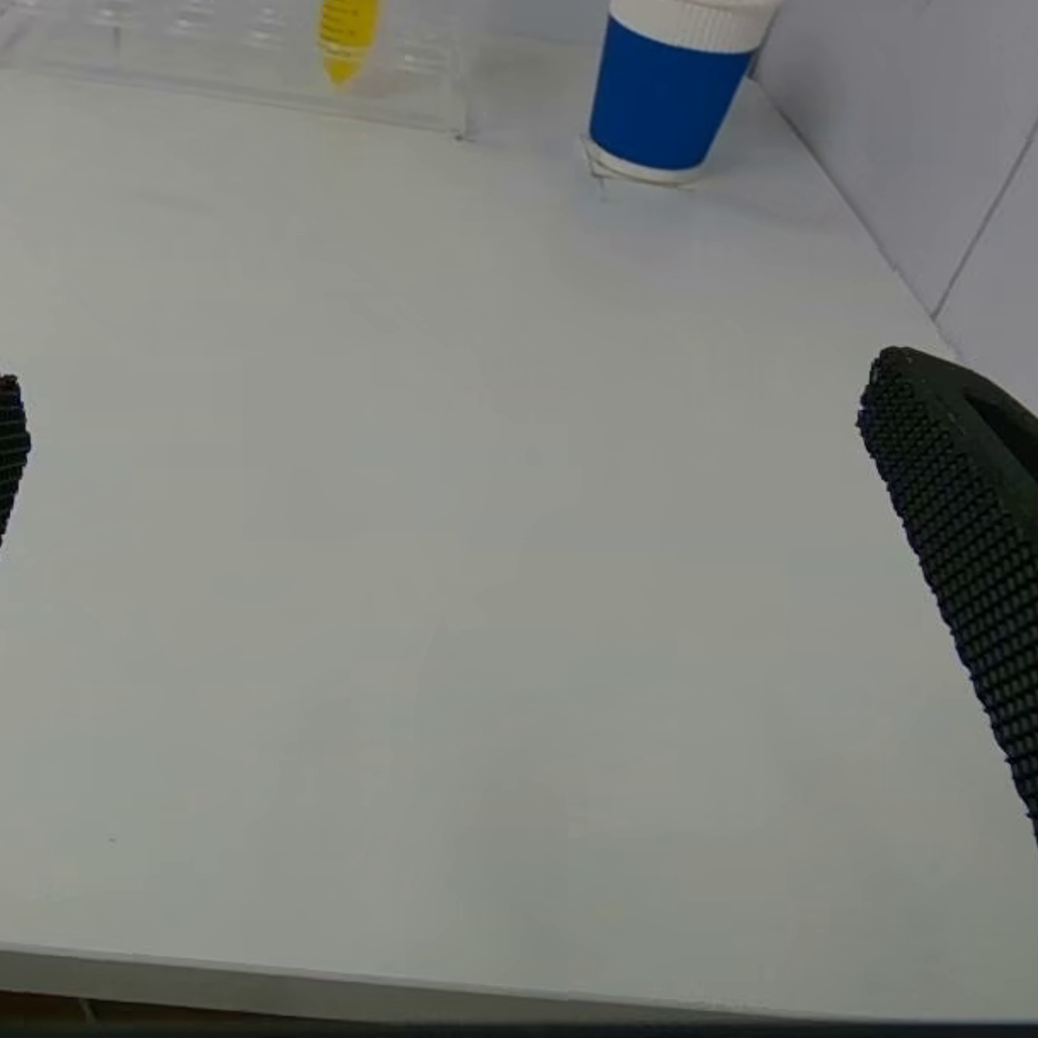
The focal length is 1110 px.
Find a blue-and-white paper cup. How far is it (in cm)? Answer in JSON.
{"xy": [686, 36], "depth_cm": 47.9}
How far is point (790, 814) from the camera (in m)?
0.252
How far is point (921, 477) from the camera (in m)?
0.113
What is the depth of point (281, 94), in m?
0.534
